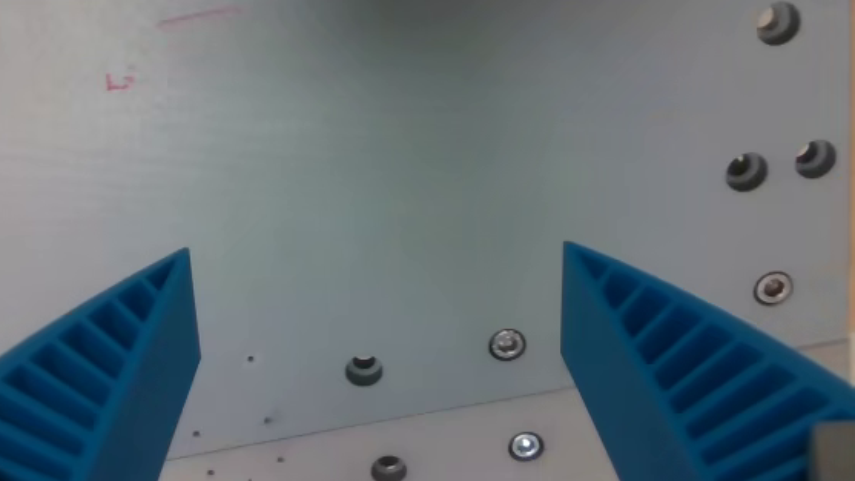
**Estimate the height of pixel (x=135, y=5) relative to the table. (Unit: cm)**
0.0 cm

